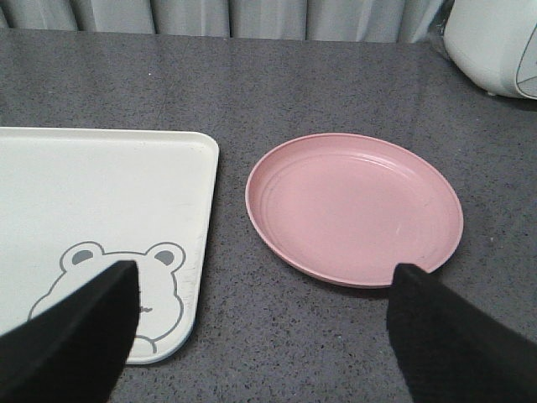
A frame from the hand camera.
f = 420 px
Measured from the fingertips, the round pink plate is 30.4 centimetres away.
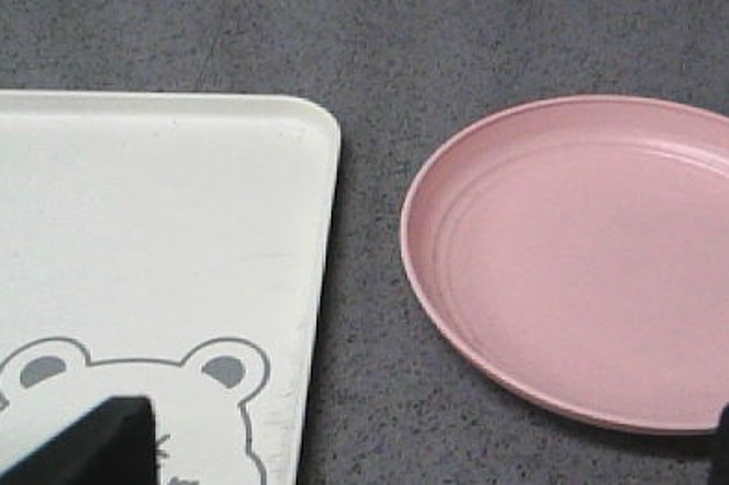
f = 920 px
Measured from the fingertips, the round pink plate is 30.0 centimetres away.
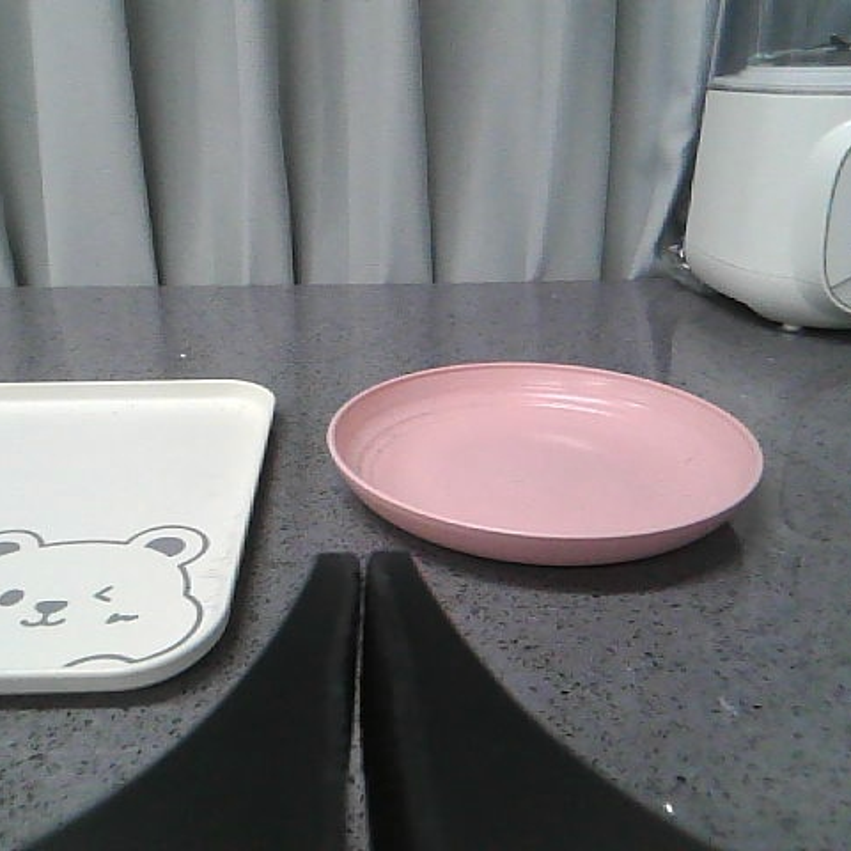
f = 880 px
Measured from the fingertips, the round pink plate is 32.6 centimetres away.
